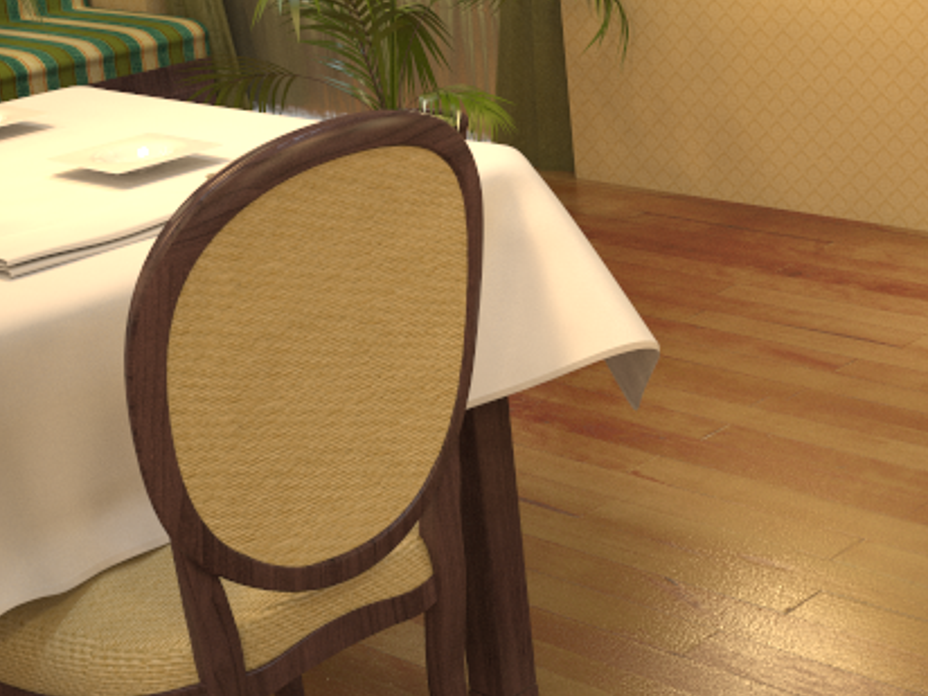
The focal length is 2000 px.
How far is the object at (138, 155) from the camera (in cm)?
255.6
